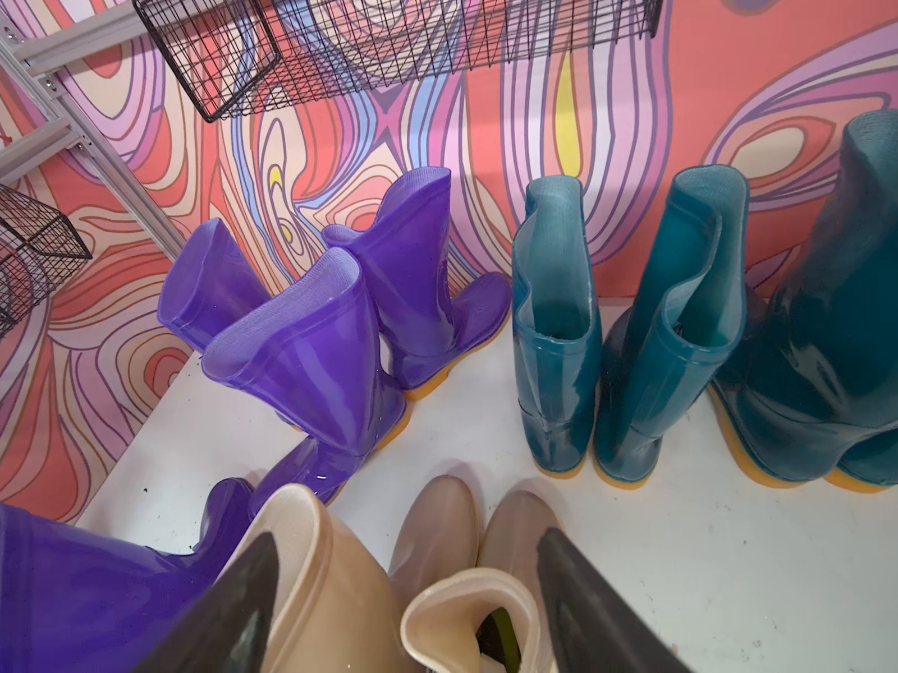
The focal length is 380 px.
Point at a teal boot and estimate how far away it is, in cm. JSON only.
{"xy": [674, 337], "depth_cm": 21.3}
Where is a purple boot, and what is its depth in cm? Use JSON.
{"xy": [435, 328], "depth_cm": 47.1}
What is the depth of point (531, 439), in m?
0.41
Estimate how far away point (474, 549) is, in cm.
38.9
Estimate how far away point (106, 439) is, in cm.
69.1
